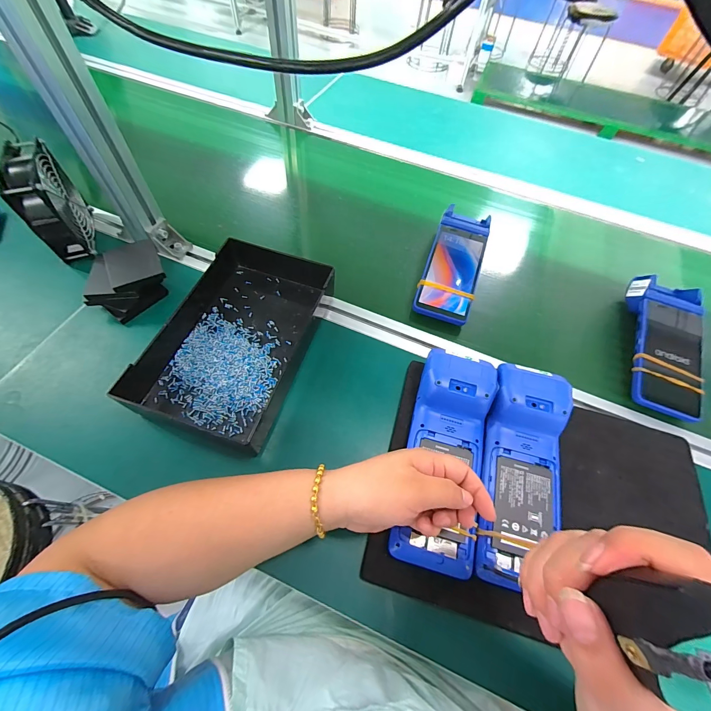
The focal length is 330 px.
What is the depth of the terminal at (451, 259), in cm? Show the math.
Edge pixels: (468, 218), (437, 320)
Real size ≈ 16.8 cm
Size in the image = √((468 - 437)² + (320 - 218)²) = 107 px
Distance from the camera = focal length × real size / size in the image = 330 × 16.8 / 107 = 51.8 cm
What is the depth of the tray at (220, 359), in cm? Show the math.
Edge pixels: (264, 247), (182, 430)
Real size ≈ 26.1 cm
Size in the image = √((264 - 182)² + (430 - 247)²) = 201 px
Distance from the camera = focal length × real size / size in the image = 330 × 26.1 / 201 = 42.9 cm
